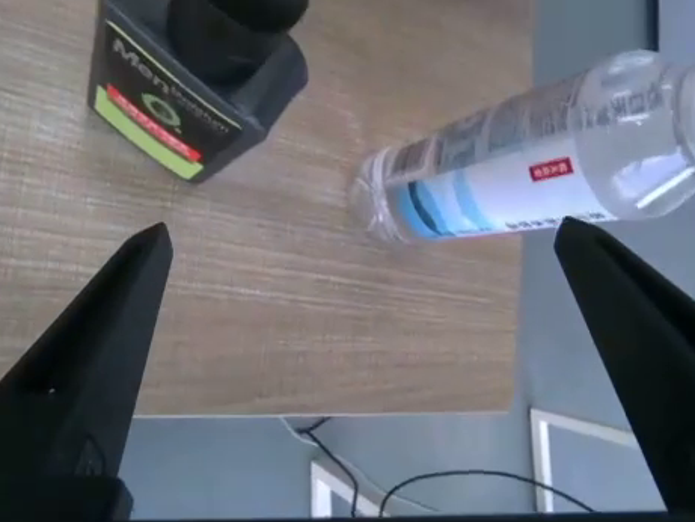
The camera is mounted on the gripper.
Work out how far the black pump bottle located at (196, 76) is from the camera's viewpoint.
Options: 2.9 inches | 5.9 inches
5.9 inches
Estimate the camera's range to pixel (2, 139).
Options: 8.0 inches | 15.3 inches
8.0 inches
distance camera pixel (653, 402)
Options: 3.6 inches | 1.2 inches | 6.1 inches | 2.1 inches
3.6 inches
